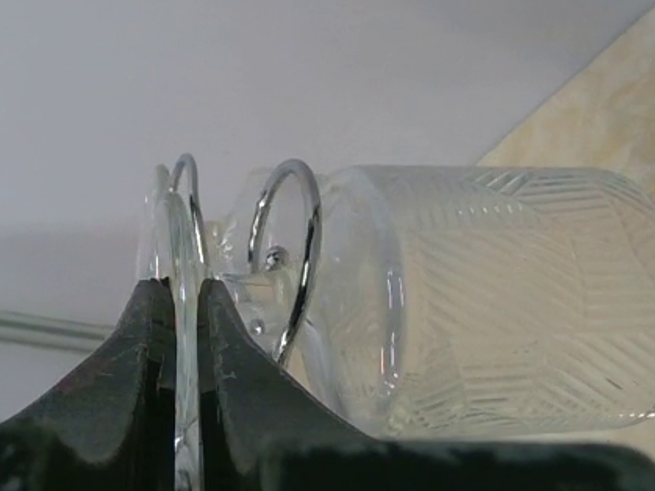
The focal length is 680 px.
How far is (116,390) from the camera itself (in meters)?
0.084

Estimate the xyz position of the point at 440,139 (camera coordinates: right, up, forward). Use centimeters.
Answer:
(9.6, 9.4, 61.9)

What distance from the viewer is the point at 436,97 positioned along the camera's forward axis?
22.62 inches

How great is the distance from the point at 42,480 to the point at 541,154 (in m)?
0.585

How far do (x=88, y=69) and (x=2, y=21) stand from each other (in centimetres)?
7.3

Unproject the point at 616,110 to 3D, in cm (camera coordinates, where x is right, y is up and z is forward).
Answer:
(20.5, 9.9, 52.4)

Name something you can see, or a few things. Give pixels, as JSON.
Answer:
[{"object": "patterned wine glass", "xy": [511, 290]}]

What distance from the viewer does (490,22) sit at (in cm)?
51.3

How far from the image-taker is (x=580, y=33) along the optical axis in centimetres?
53.3

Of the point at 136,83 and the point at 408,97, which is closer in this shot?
the point at 136,83

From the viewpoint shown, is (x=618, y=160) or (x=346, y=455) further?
(x=618, y=160)

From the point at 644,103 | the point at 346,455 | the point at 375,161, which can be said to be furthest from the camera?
the point at 375,161

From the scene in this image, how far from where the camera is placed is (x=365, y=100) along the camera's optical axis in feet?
1.858

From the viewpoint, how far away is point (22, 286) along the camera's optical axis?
75.2cm

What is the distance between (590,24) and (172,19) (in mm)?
306

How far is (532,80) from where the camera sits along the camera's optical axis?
0.567 metres

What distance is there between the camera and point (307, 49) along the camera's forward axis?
1.679 feet

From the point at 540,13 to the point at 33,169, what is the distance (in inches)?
17.26
